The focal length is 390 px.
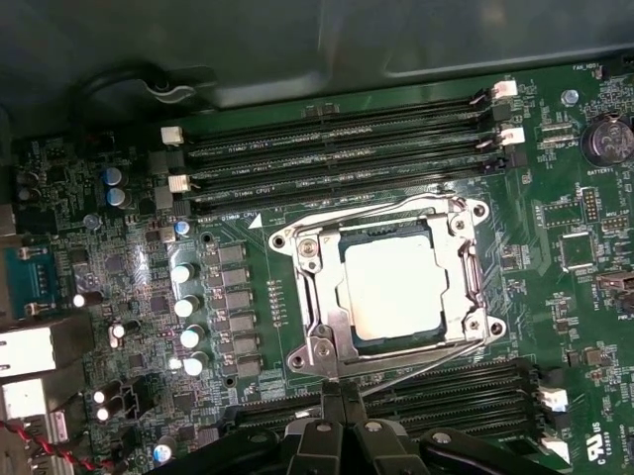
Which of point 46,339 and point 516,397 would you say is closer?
point 46,339

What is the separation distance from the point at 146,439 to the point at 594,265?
8.91 inches

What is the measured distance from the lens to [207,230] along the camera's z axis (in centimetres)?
17.8

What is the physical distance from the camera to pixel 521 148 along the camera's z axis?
0.17 m

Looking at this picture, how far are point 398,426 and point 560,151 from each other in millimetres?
152

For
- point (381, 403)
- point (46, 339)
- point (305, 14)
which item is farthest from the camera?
point (381, 403)

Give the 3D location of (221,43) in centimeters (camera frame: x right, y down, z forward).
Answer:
(-3.3, -6.8, 13.2)

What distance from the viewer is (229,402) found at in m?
0.18

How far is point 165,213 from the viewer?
17.7 centimetres

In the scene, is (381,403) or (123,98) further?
(381,403)

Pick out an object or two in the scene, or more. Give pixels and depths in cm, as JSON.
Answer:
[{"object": "board", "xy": [555, 208], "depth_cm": 18.5}]

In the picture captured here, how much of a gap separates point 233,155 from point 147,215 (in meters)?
0.05

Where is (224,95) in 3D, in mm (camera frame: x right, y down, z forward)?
(-41, -65, 174)

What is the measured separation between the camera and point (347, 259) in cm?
17.3

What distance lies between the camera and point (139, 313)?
0.18 m

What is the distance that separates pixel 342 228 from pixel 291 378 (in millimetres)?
73

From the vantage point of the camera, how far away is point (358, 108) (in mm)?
180

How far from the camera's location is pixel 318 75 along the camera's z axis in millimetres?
167
